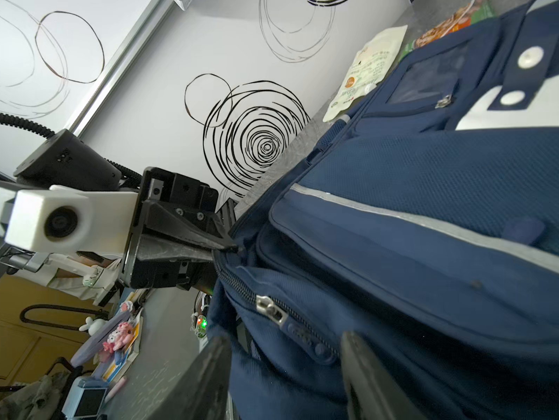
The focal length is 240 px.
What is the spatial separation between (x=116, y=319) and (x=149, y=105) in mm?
555

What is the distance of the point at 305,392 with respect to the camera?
0.11 meters

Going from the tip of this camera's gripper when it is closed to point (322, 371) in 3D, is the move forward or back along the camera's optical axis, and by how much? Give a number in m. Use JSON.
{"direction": "forward", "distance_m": 0.019}

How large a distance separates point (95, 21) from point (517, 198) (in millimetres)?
724

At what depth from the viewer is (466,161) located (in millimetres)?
141

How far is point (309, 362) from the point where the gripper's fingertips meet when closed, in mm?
33

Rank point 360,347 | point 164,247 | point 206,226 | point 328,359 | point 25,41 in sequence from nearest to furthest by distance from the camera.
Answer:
point 360,347
point 328,359
point 164,247
point 206,226
point 25,41

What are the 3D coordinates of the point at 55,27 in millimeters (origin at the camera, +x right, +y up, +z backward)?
(-454, 349, -482)

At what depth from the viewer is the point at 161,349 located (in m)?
0.52

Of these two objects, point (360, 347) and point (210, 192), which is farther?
point (210, 192)

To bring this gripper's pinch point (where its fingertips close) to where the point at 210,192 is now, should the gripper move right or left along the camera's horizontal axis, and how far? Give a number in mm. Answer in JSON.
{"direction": "left", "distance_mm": 73}

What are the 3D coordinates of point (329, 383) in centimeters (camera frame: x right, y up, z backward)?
(2.4, -7.6, -11.1)

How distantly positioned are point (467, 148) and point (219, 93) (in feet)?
1.92

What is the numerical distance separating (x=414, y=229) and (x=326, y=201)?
0.263ft

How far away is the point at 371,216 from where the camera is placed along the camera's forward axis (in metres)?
0.16

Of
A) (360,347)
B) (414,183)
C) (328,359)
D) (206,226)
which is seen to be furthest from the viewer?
(206,226)

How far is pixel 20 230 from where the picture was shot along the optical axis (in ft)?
0.45

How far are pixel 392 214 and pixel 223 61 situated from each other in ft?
1.94

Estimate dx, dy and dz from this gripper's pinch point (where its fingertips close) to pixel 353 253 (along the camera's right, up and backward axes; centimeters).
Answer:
(4.4, 2.5, -4.9)

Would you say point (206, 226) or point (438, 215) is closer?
point (438, 215)

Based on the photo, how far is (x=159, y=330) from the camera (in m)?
0.57

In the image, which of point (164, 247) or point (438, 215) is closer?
point (438, 215)

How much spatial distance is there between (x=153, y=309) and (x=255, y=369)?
2.236ft

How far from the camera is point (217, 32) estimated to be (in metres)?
0.55

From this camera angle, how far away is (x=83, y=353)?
0.59 m

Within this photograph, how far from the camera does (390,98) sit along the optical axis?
0.989 ft

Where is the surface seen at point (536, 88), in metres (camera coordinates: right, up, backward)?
(0.176, 0.078, -0.156)
